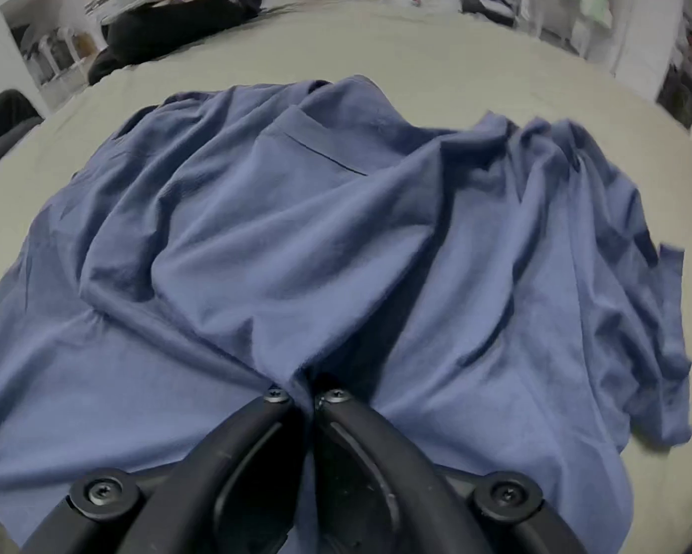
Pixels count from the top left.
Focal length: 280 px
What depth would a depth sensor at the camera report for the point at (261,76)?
about 9.7 inches
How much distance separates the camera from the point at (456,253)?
about 5.2 inches
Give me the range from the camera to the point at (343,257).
about 4.8 inches
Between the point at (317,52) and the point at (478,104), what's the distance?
about 8.5 inches
